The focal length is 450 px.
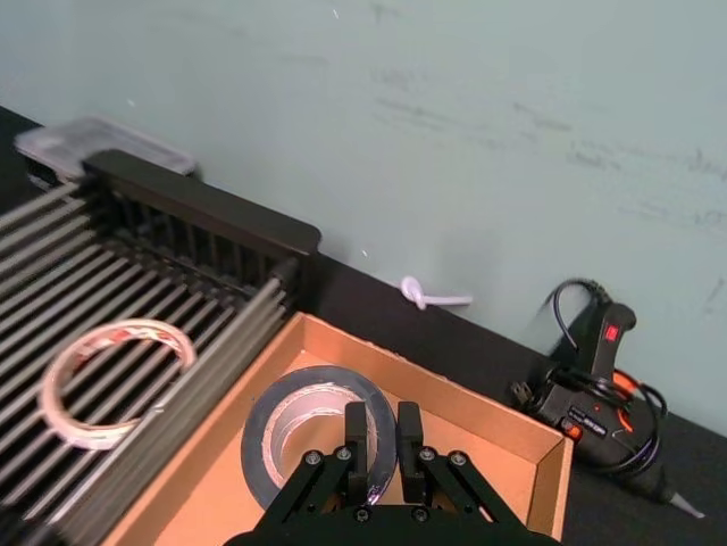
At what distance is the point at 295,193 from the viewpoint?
0.426 m

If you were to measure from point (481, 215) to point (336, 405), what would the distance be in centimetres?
21.2

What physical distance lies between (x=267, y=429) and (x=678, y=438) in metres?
0.320

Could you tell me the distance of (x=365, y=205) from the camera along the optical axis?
0.393 metres

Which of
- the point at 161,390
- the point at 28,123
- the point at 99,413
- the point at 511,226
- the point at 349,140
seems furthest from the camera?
the point at 28,123

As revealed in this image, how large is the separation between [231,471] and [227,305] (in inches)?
5.27

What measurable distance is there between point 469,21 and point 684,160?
153mm

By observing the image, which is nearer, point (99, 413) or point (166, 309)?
point (99, 413)

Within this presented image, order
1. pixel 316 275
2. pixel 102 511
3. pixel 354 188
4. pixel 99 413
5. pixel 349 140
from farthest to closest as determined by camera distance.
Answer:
1. pixel 316 275
2. pixel 354 188
3. pixel 349 140
4. pixel 99 413
5. pixel 102 511

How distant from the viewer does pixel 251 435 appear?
0.583 ft

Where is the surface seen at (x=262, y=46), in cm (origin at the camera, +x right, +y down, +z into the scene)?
(-8.2, -18.5, 35.2)

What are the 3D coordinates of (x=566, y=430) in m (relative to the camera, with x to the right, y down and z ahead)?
(0.133, 0.100, 0.296)

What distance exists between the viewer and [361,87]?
1.090ft

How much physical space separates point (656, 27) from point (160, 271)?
381 millimetres

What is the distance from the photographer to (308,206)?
42.7 cm

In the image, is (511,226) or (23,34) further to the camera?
(23,34)

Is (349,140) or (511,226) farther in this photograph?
(349,140)

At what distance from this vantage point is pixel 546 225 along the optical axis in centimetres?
32.4

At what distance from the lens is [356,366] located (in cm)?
33.5

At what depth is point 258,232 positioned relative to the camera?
316 millimetres

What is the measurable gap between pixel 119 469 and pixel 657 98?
0.340m

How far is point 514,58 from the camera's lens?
273 mm

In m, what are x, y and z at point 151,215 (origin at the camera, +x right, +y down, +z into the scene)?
(-0.177, -0.053, 0.367)
